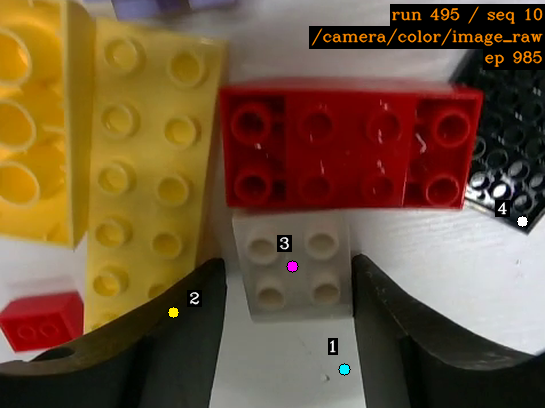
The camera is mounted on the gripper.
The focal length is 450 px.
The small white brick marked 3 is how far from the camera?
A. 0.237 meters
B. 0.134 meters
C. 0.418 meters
B
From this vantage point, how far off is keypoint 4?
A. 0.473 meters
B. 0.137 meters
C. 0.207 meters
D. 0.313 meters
B
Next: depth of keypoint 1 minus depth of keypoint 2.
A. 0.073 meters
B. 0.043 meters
A
